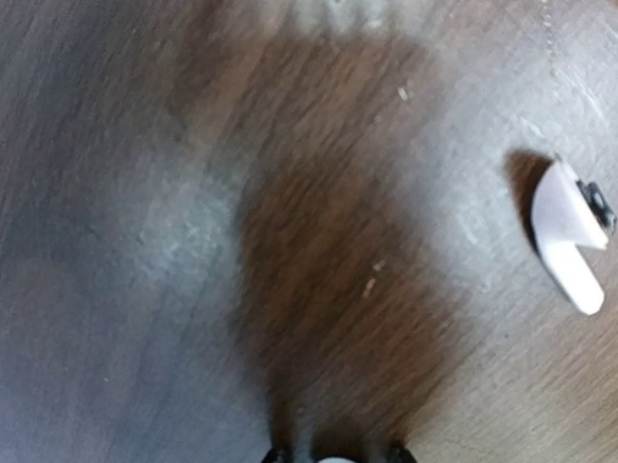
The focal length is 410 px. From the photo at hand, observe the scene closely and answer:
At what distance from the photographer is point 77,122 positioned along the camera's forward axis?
0.062m

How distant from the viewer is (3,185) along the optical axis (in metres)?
0.067

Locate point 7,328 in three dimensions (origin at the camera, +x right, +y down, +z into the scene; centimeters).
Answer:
(-7.4, 2.2, 8.0)

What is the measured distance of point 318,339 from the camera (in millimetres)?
75

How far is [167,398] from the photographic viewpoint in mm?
84

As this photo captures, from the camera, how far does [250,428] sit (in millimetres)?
86

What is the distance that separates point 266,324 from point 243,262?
0.013 meters

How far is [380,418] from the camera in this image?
8.3cm

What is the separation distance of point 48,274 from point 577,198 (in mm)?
96

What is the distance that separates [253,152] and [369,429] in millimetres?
64

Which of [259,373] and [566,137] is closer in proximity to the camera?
[566,137]

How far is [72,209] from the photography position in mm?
68

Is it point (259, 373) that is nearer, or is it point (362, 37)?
point (362, 37)

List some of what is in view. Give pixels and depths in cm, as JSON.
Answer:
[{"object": "table", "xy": [119, 254], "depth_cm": 7.1}]

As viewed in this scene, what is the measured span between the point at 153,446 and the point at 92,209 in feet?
0.208

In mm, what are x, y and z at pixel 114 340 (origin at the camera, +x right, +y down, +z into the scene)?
(-42, 22, 79)

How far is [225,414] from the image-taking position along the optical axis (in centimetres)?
8.5
